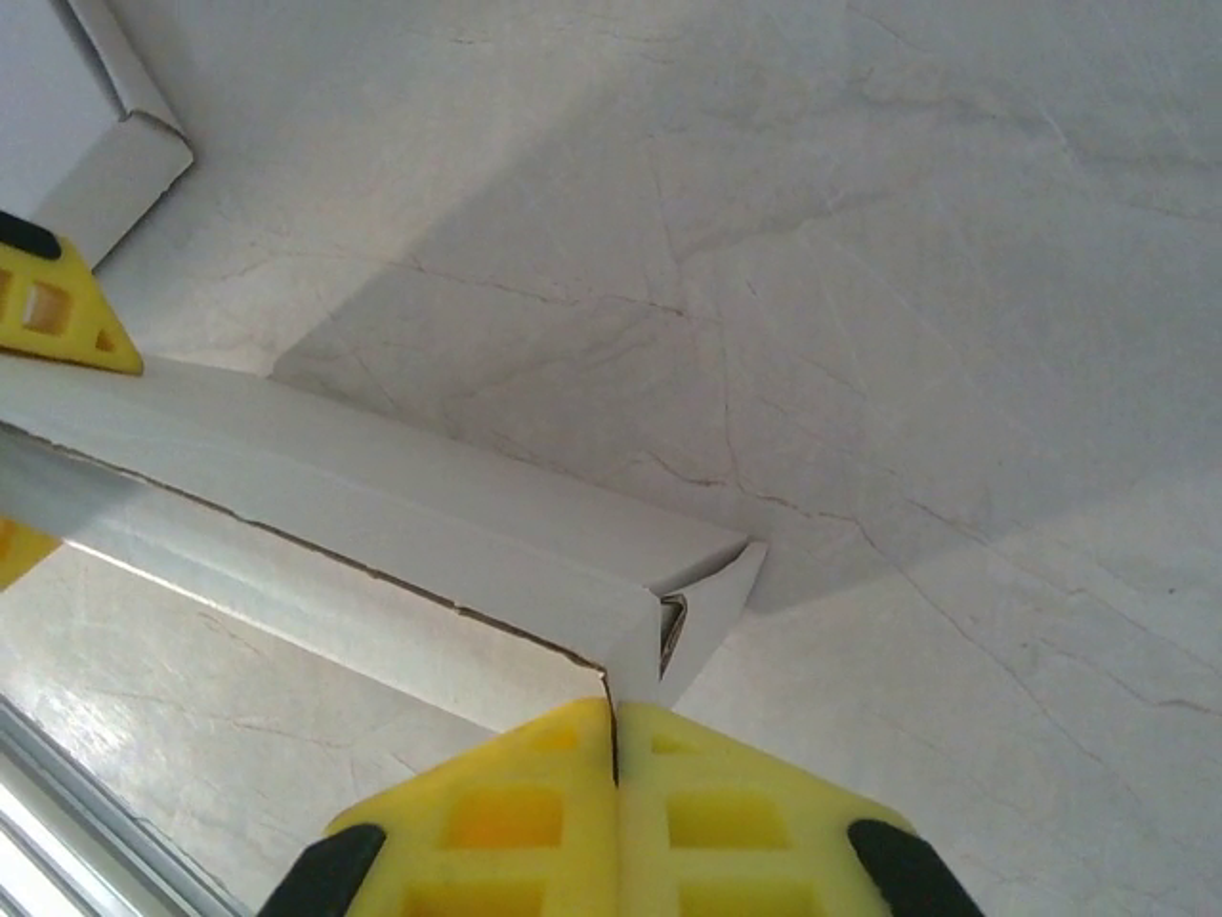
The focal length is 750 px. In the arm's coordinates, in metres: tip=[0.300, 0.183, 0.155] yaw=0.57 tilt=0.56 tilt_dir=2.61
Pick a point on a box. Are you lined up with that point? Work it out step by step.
Box: pixel (480, 554)
Where the gripper would land: (734, 597)
Gap right in the image ≈ -0.026 m
Gap up in the image ≈ 0.022 m
Image right, in the arm's axes = (cos(yaw), sin(yaw)) = (cos(0.57), sin(0.57)) = (0.842, 0.540)
Image up, in the arm's axes = (-sin(yaw), cos(yaw)) = (-0.540, 0.842)
Move = gap right × image right + gap up × image up = -0.026 × (0.842, 0.540) + 0.022 × (-0.540, 0.842) = (-0.034, 0.004) m
Target = tip + move = (0.300, 0.183) + (-0.034, 0.004) = (0.266, 0.187) m
Distance to move = √((-0.034)² + 0.004²) = 0.034 m
Lined up (within 0.02 m)? 0.034 ≥ 0.02, so no
